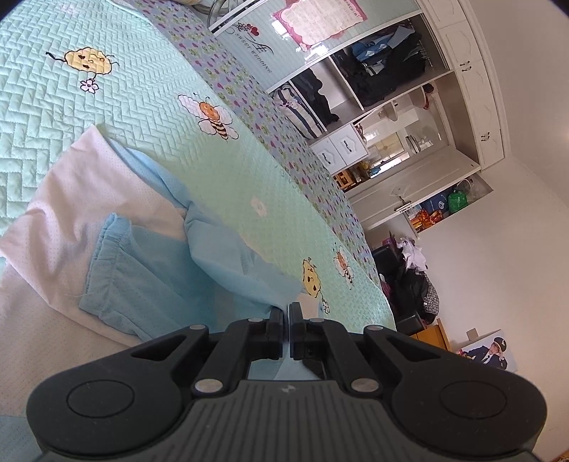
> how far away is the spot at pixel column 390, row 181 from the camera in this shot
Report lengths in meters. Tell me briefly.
Depth: 3.12 meters.
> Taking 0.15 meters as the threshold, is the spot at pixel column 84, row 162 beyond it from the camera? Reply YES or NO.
YES
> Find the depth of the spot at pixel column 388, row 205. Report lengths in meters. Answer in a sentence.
I'd say 2.87 meters.
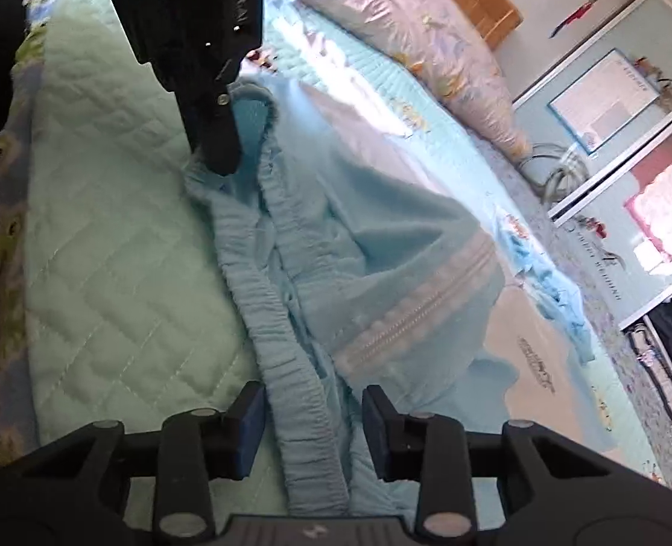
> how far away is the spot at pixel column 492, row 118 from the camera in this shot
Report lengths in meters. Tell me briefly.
Depth: 1.38 meters.
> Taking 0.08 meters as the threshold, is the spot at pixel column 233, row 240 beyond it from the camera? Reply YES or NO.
YES
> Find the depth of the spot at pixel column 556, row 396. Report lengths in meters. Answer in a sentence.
I'd say 0.37 meters.
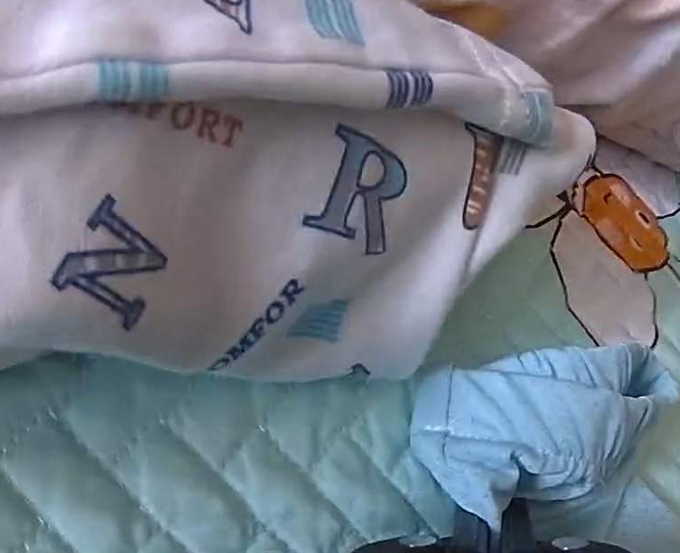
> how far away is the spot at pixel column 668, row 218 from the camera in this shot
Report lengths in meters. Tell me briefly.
Depth: 0.27 meters.
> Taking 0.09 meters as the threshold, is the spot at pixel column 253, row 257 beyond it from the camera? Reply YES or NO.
YES
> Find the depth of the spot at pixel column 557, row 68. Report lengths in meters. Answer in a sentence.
I'd say 0.19 meters.
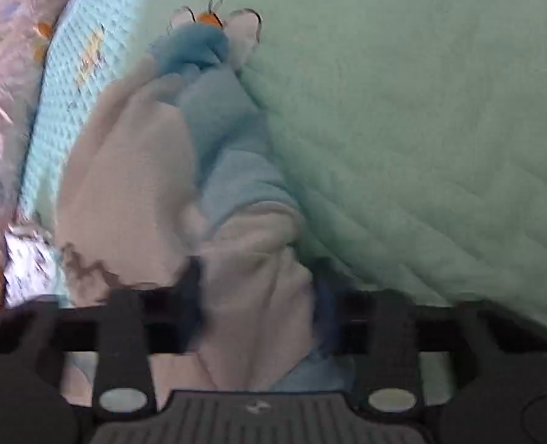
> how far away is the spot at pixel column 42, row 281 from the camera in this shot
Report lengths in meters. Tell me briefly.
Depth: 0.50 meters.
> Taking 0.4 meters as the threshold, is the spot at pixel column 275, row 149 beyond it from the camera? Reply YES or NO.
NO
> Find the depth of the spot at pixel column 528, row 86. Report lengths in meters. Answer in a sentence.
I'd say 0.12 meters.
